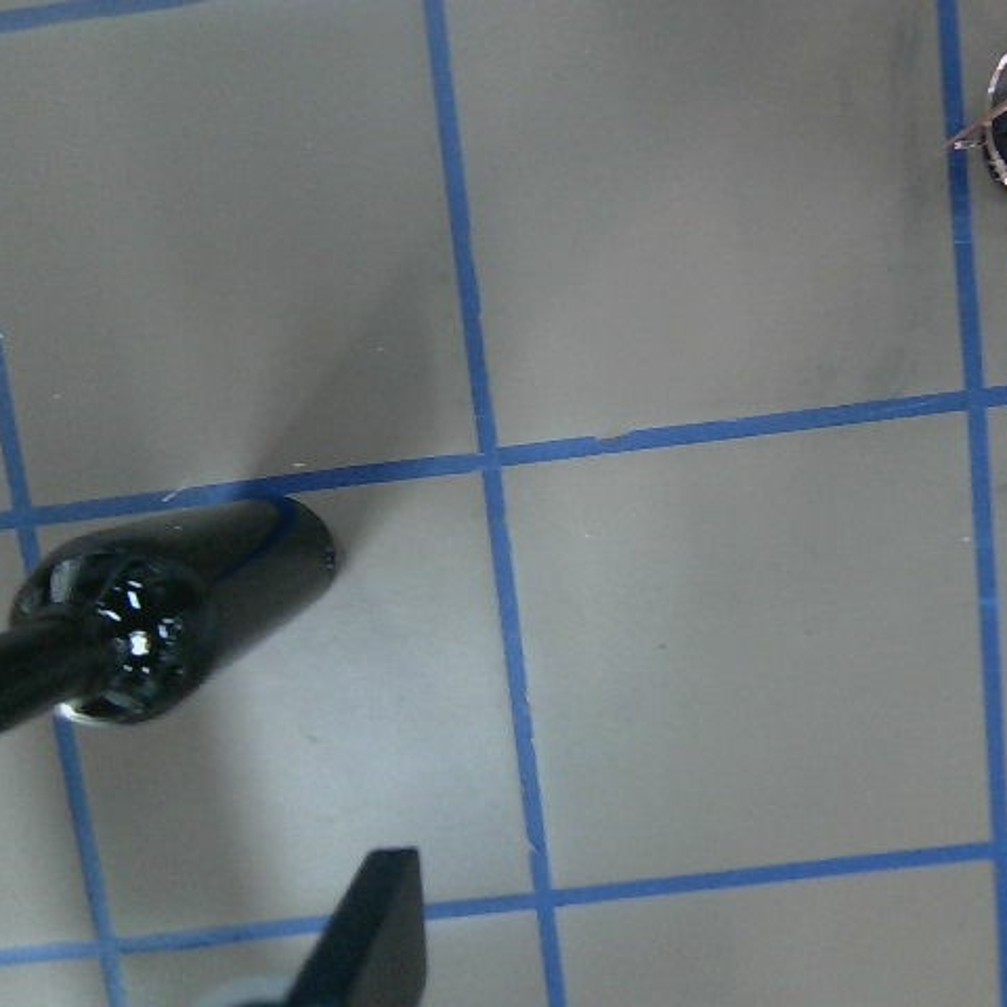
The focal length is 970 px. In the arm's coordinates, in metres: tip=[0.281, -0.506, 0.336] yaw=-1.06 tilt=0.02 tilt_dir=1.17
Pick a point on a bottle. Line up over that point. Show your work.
Bottle: pixel (129, 613)
Going straight down, the gripper lands at: (676, 568)
Error right in the picture ≈ -0.189 m
Error up in the picture ≈ 0.012 m (measured in the arm's xy plane; from this camera angle, the point appears below the landing spot)
Picture right, in the arm's axes = (cos(yaw), sin(yaw)) = (cos(-1.06), sin(-1.06)) = (0.489, -0.872)
Picture up, in the arm's axes = (-sin(yaw), cos(yaw)) = (0.872, 0.489)
Move = error right × picture right + error up × picture up = -0.189 × (0.489, -0.872) + 0.012 × (0.872, 0.489) = (-0.082, 0.171) m
Target = tip + move = (0.281, -0.506) + (-0.082, 0.171) = (0.199, -0.335) m
Distance to move = √((-0.082)² + 0.171²) = 0.190 m
Lined up already (within 0.02 m)? 0.190 ≥ 0.02, so no
